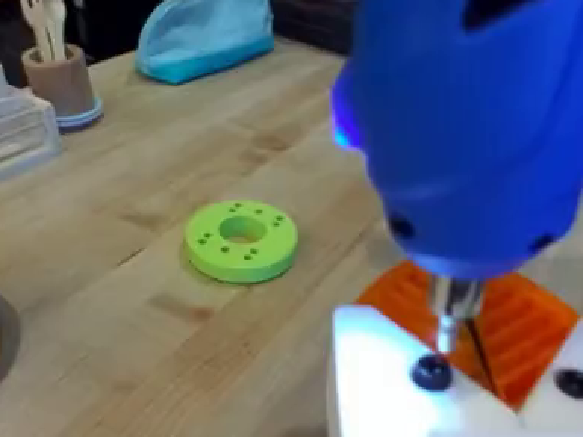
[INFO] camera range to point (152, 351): 35.5 centimeters
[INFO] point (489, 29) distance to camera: 7.5 centimeters
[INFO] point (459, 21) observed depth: 7.7 centimeters
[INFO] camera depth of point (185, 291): 40.3 centimeters
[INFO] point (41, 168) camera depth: 52.1 centimeters
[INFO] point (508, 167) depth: 8.5 centimeters
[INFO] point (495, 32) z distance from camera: 7.5 centimeters
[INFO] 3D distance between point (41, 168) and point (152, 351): 25.5 centimeters
